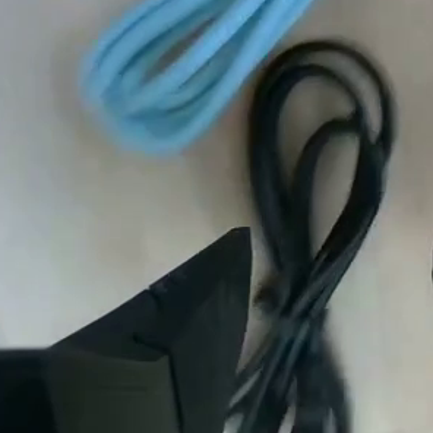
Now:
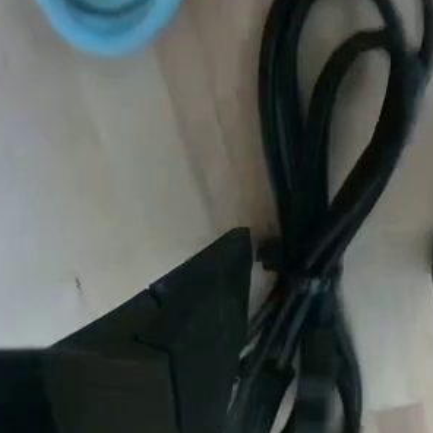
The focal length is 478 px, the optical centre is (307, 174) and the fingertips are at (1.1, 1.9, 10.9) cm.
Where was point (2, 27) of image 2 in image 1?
[51, 123]
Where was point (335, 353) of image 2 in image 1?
[328, 385]
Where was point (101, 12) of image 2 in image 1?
[149, 117]
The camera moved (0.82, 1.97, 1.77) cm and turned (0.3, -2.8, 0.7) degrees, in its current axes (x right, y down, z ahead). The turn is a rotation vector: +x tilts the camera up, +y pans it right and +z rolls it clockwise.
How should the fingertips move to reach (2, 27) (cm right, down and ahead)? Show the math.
Same point in image 1: (51, 123)
Lens distortion: small
With the camera's turn undone = (51, 123) rotated by (-0.3, 2.8, -0.7) degrees = (80, 130)
Disparity in y = 130 − 27 = 103 px
Pixels from centre = 130 − 174 = -44 px
Depth = (focal length × move down − pixels from centre × move ahead) / disparity = (478 × 1.97 − (-44) × 1.77) / 103 = (941.66 − (-77.88)) / 103 = 1019.54 / 103 = 9.9 cm
Right of the camera = (x − centre x) × depth / focal length = (2 − 307) × 9.9 / 478 = -6.3 cm
Down from the camera = (y − centre y) × depth / focal length = (27 − 174) × 9.9 / 478 = -3.0 cm
From the fingertips = (right, down, depth) − fingertips = (-6.3, -3.0, 9.9) − (1.1, 1.9, 10.9) = (-7.4, -4.9, -1.0) cm
Between the fingers? no
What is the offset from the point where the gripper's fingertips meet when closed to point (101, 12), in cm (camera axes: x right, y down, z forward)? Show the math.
Same point in image 1: (149, 117)
Lens distortion: small
With the camera's turn undone = (149, 117) rotated by (-0.3, 2.8, -0.7) degrees = (174, 122)
Disparity in y = 122 − 12 = 110 px
Pixels from centre = 122 − 174 = -52 px
Depth = (focal length × move down − pixels from centre × move ahead) / disparity = (478 × 1.97 − (-52) × 1.77) / 110 = (941.66 − (-92.04)) / 110 = 1033.7 / 110 = 9.4 cm
Right of the camera = (x − centre x) × depth / focal length = (101 − 307) × 9.4 / 478 = -4.1 cm
Down from the camera = (y − centre y) × depth / focal length = (12 − 174) × 9.4 / 478 = -3.2 cm
From the fingertips = (right, down, depth) − fingertips = (-4.1, -3.2, 9.4) − (1.1, 1.9, 10.9) = (-5.2, -5.1, -1.5) cm
Between the fingers? no
